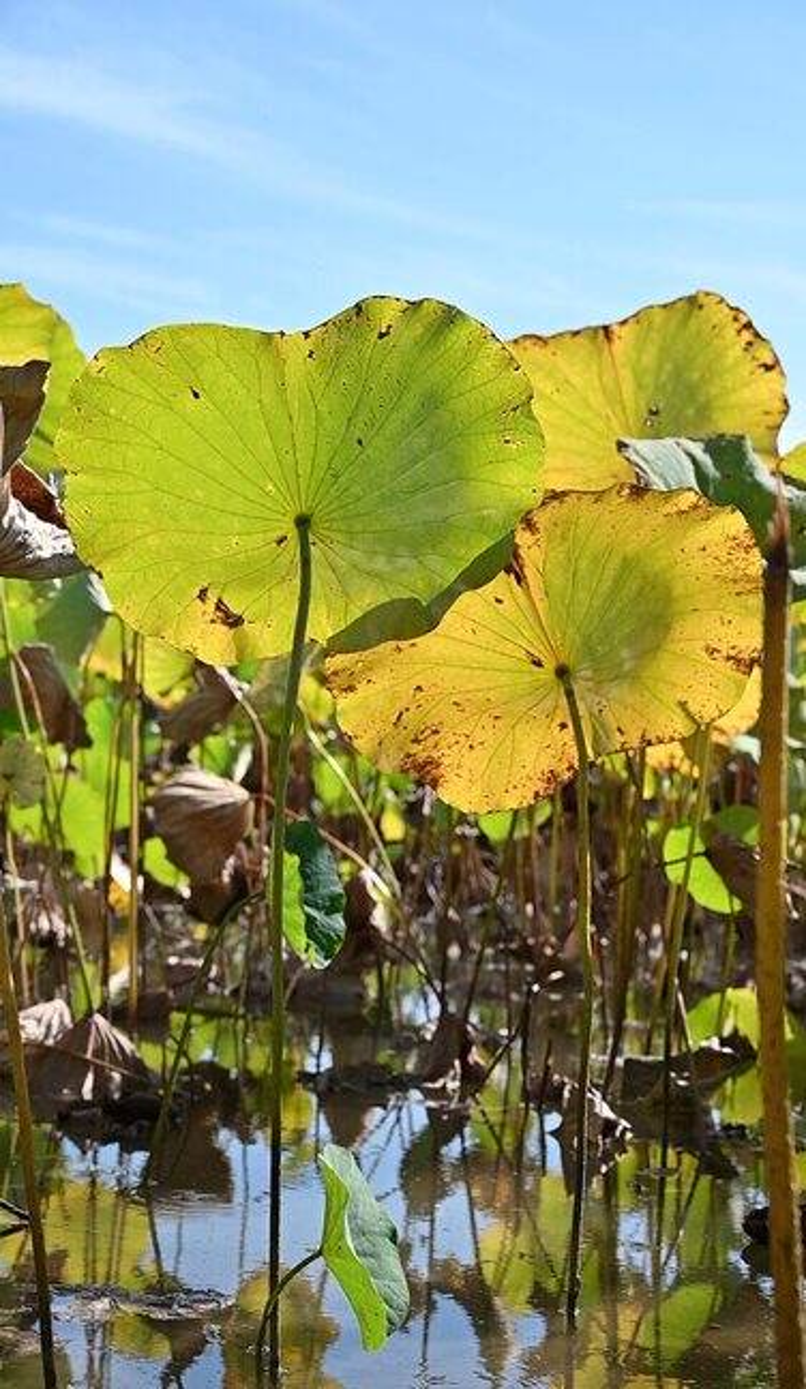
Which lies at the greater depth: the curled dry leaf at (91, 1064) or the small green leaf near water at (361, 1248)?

the curled dry leaf

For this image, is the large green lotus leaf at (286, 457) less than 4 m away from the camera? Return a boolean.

true

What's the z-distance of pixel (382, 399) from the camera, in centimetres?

285.2 cm

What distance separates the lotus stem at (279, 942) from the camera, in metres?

2.739 m

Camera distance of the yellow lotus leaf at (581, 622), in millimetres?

3025 mm

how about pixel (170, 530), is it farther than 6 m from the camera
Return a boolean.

false

